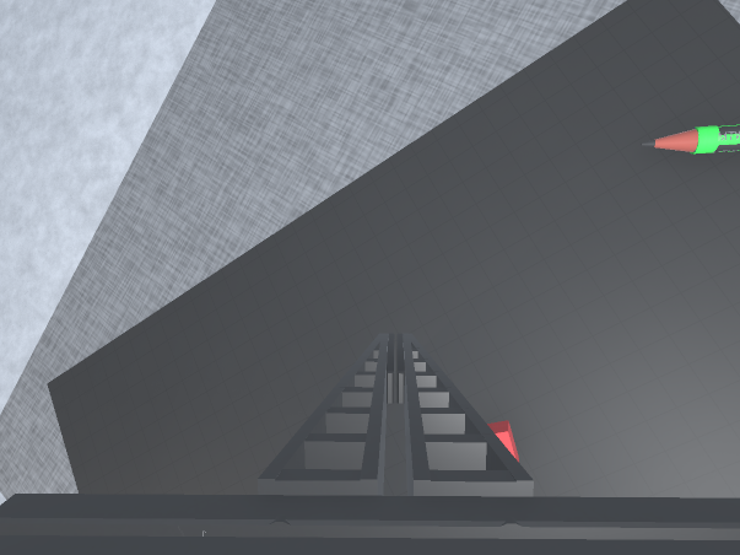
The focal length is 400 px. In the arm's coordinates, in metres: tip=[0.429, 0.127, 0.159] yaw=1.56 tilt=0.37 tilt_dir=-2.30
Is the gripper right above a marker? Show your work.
Marker: at (725, 138)
Where the gripper would land: (439, 328)
Error right in the image ≈ 0.155 m
Error up in the image ≈ 0.105 m
Image right, in the arm's axes = (cos(yaw), sin(yaw)) = (cos(1.56), sin(1.56)) = (0.011, 1.000)
Image up, in the arm's axes = (-sin(yaw), cos(yaw)) = (-1.000, 0.011)
Move = error right * image right + error up * image up = 0.155 * (0.011, 1.000) + 0.105 * (-1.000, 0.011) = (-0.103, 0.156) m
Target = tip + move = (0.429, 0.127) + (-0.103, 0.156) = (0.326, 0.283) m
Distance to move = sqrt((-0.103)^2 + 0.156^2) = 0.187 m
Lined up (within 0.02 m)? 0.187 >= 0.02, so no
